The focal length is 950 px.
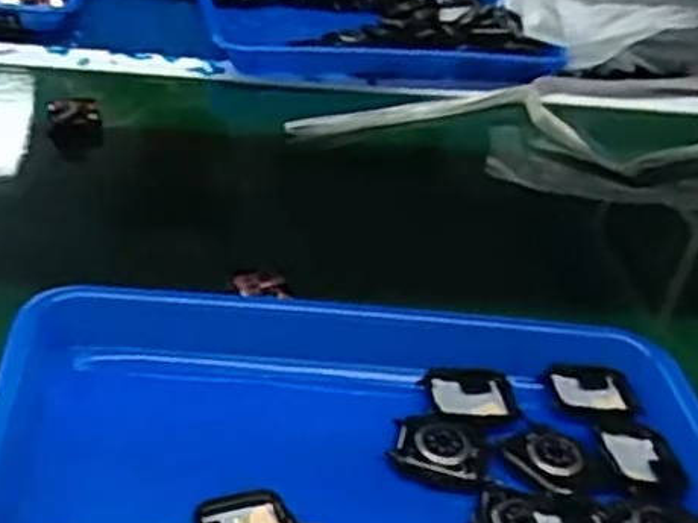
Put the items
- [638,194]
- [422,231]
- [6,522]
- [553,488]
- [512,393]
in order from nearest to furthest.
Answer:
[6,522]
[553,488]
[512,393]
[638,194]
[422,231]

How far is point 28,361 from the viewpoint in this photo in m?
0.419

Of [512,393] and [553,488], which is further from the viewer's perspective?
[512,393]

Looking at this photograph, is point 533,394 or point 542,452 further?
point 533,394

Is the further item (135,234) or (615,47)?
(135,234)

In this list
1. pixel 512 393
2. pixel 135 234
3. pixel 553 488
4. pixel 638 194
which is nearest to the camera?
pixel 553 488

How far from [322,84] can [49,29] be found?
0.250 metres

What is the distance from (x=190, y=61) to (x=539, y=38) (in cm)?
31.3

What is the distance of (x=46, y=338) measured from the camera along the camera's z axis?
0.437m

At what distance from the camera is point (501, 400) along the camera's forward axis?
47.3 centimetres

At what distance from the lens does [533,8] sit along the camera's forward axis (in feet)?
2.923

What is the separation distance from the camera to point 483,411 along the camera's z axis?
1.538 feet

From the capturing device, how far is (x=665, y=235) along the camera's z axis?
189.7 centimetres

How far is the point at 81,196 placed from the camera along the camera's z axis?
1053mm

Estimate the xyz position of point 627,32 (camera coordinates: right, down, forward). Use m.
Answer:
(0.238, -0.197, 0.835)

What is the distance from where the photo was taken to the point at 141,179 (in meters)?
1.107

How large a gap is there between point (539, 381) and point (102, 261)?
701mm

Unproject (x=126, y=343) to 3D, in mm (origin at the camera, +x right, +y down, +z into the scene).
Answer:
(-112, 41, 471)

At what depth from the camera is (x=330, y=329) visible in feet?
1.636

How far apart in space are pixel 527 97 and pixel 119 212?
0.508m

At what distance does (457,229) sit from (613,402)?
1035 mm

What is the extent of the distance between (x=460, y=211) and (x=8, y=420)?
1.176 metres

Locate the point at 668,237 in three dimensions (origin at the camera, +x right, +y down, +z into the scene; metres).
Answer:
(0.620, -0.047, 1.894)
